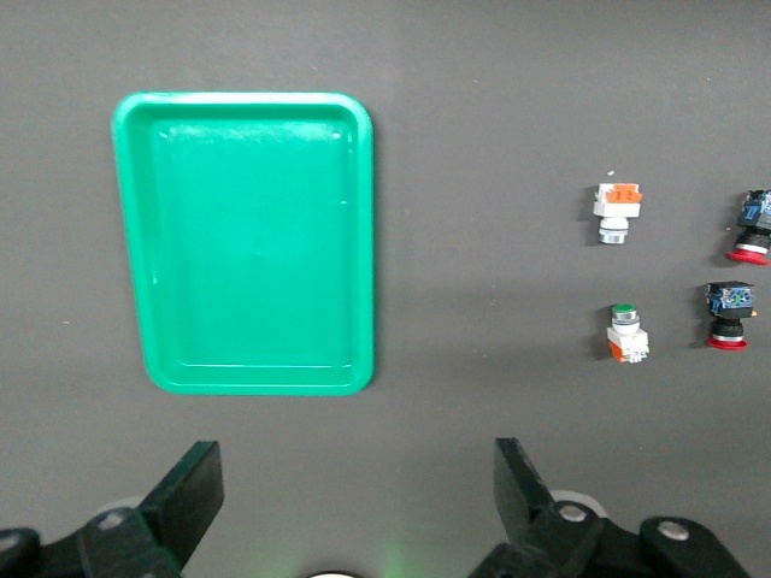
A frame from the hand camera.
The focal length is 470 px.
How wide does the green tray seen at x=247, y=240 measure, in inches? Just about 10.5 in.
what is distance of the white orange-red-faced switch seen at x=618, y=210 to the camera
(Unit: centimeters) Approximately 49.1 cm.
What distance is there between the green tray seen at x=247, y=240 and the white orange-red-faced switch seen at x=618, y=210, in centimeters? roughly 40.5 cm
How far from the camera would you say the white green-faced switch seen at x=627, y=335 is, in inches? 20.6 in or so.
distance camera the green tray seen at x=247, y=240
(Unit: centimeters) Somewhere near 52.7 cm.
